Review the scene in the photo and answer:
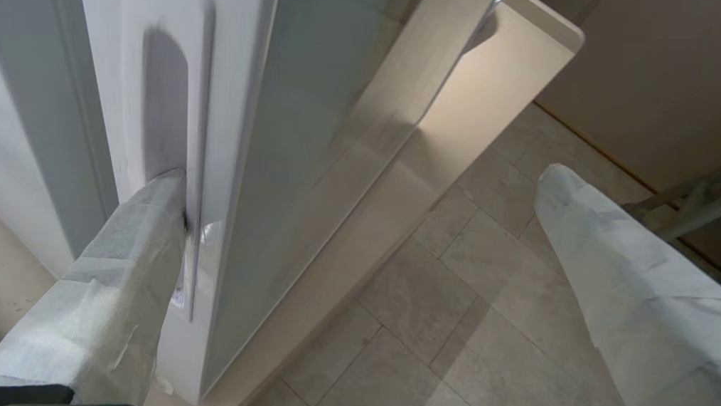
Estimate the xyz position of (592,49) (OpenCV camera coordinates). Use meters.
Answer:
(0.957, -0.634, 1.985)

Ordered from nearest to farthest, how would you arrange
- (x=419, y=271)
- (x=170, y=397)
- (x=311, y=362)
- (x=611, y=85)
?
(x=170, y=397), (x=311, y=362), (x=419, y=271), (x=611, y=85)

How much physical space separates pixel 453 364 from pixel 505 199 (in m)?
0.739

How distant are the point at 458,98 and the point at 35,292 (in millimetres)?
515

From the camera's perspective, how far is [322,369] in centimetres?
131.6

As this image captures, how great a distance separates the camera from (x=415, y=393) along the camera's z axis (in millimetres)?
1384

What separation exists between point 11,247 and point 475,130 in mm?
502

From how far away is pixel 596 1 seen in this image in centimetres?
187.6

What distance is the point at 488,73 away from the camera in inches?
26.76

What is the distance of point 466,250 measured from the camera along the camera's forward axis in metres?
1.715

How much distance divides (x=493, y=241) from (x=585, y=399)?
0.604 m

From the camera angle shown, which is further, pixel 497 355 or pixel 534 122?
pixel 534 122

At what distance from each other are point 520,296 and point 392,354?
22.38 inches

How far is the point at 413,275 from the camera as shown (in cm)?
158.1

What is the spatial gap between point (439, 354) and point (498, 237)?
549 mm

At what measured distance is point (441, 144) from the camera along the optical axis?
560 millimetres

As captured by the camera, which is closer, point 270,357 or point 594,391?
point 270,357

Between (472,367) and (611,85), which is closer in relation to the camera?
(472,367)

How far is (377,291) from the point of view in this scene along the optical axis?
150.1 centimetres

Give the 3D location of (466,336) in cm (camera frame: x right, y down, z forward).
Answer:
(34.4, 43.7, 154.2)

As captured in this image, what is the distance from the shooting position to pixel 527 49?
753 millimetres

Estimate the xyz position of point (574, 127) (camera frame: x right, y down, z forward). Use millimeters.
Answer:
(1003, -355, 2249)

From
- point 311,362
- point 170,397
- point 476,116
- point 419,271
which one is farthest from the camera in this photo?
point 419,271
